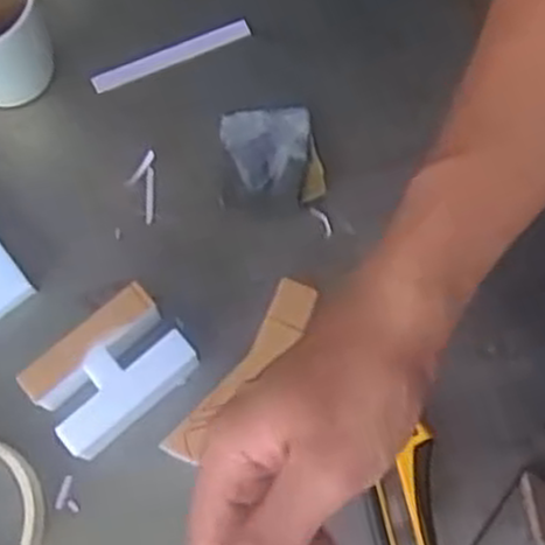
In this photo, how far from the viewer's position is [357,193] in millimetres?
560

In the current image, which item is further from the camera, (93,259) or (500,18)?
(93,259)

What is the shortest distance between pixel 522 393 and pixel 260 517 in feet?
0.838

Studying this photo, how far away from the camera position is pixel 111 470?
51.9 cm

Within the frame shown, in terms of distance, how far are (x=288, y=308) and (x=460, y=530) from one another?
0.151 metres

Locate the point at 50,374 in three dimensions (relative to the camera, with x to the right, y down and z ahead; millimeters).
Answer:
(-120, 54, 494)

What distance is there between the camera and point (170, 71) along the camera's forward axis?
0.588 meters

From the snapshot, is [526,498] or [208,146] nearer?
[526,498]

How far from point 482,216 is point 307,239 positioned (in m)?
0.215

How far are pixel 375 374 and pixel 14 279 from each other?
28.5 centimetres

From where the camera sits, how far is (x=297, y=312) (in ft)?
1.647

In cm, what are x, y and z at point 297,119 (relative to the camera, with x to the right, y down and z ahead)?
(1.6, -9.8, 57.5)

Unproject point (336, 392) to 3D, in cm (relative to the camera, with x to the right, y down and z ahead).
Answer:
(2.3, 4.2, 32.8)

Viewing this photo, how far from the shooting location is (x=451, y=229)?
34.1 centimetres

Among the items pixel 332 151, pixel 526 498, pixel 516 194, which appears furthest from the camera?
pixel 332 151

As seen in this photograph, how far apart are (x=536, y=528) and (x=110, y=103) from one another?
14.01 inches

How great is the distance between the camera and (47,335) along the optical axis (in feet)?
1.780

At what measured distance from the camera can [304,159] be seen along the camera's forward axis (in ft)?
1.859

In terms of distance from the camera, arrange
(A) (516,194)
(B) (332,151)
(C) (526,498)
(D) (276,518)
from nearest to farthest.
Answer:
(D) (276,518), (A) (516,194), (C) (526,498), (B) (332,151)

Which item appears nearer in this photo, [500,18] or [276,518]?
[276,518]

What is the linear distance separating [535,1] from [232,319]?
0.264 metres

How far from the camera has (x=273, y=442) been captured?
0.334 metres

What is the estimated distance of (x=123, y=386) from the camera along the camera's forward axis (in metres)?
0.490
